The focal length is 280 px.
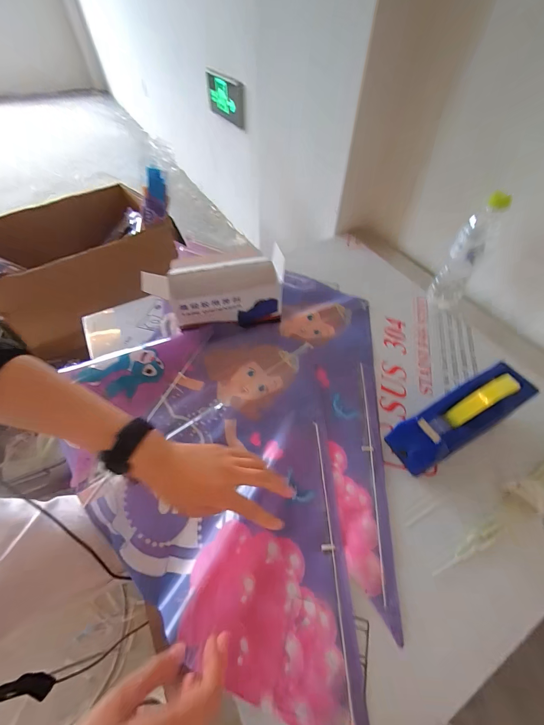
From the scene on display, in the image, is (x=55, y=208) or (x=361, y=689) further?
(x=55, y=208)

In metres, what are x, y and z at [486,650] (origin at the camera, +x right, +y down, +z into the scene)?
(0.235, 0.315, 0.310)

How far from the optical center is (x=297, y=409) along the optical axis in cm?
48.2

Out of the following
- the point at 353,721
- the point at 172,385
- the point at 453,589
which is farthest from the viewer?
the point at 172,385

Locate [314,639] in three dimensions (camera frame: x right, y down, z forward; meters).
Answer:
(0.048, 0.309, 0.316)

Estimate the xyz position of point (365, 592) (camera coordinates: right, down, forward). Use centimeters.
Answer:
(11.3, 27.8, 34.0)

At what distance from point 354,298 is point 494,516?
456 millimetres

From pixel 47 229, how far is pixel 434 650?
4.952 ft

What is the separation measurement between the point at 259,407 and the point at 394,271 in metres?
0.475

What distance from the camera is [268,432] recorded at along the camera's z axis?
1.500ft

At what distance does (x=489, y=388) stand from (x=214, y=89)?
58.97 inches

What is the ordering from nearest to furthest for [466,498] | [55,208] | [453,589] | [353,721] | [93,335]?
[353,721] → [453,589] → [466,498] → [93,335] → [55,208]

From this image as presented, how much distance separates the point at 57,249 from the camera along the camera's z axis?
1.070m

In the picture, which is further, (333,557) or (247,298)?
(247,298)

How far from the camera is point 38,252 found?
1.041 metres

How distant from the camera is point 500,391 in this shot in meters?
0.365

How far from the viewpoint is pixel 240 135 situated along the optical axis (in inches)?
50.82

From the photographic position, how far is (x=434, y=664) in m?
0.304

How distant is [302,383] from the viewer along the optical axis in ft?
1.691

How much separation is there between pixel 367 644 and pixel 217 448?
272mm

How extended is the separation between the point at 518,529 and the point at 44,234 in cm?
153.3

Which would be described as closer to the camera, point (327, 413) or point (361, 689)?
point (361, 689)

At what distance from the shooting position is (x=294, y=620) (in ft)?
1.068
